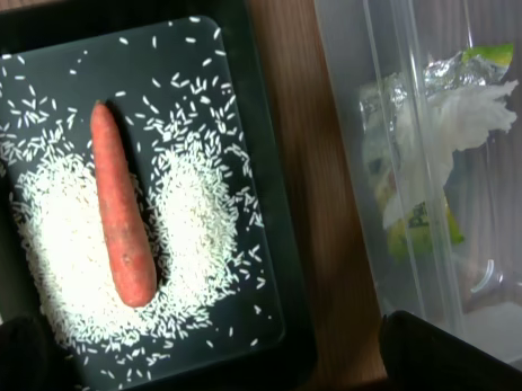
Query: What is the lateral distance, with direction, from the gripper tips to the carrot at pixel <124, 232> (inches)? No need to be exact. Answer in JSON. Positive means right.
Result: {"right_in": -2}
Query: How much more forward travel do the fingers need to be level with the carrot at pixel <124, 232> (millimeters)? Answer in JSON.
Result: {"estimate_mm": 135}
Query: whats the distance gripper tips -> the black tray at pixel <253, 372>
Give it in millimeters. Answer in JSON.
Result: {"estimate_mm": 208}
